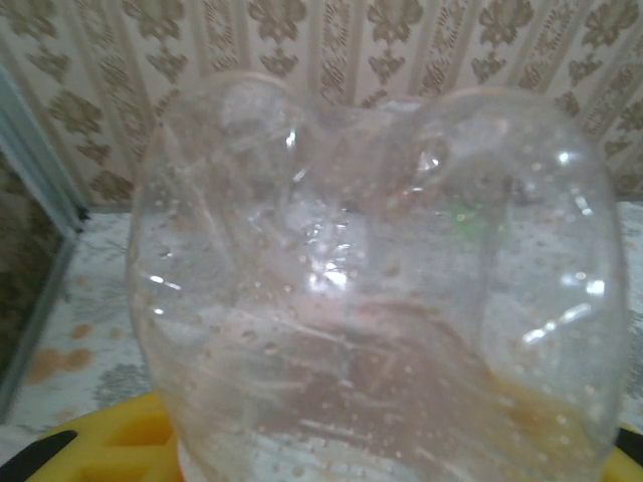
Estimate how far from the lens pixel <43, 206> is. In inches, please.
Estimated at 23.7 inches.

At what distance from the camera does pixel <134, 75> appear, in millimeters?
The camera is 504 millimeters from pixel <134, 75>.

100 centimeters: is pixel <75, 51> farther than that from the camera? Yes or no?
No

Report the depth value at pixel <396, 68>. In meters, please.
0.525 meters or so.

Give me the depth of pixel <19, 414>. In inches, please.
17.2 inches from the camera.

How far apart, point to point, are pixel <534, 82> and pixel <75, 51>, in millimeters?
Straight line: 612 millimeters.

